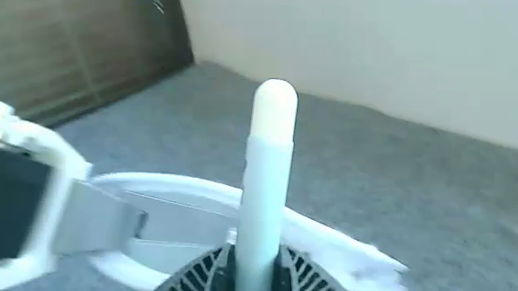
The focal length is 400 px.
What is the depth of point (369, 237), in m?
0.360
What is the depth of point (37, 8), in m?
0.600
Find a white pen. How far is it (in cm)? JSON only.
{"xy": [266, 169], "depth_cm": 11.6}
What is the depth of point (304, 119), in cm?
54.8
